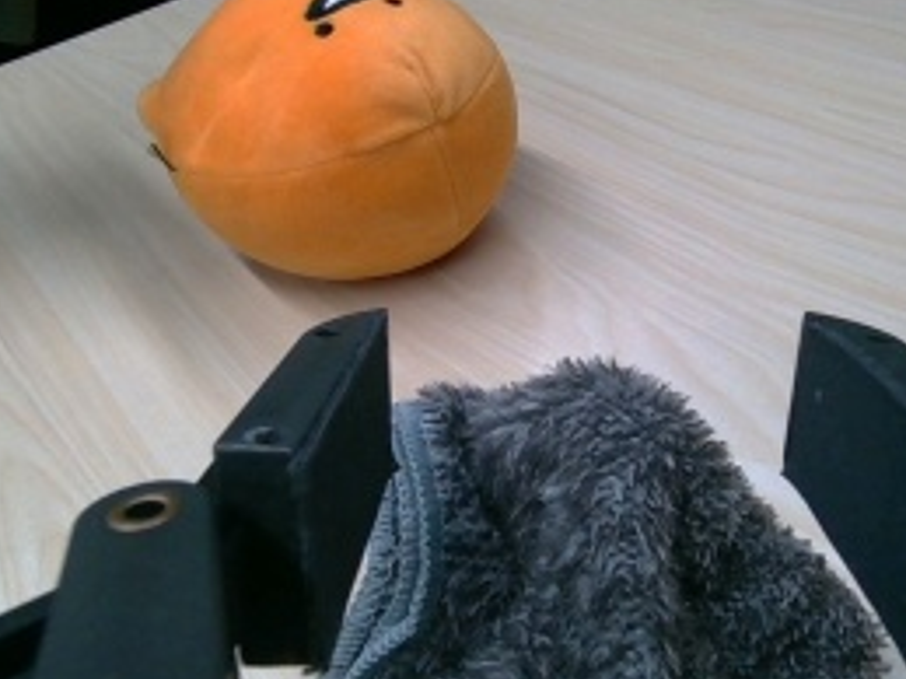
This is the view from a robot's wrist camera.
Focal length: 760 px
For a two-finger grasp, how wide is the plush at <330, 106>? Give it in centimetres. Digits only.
11.2
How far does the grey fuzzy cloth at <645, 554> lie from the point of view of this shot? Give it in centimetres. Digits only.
11.1
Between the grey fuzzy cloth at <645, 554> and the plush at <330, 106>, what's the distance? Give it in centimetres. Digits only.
17.5
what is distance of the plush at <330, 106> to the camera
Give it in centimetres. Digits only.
23.4
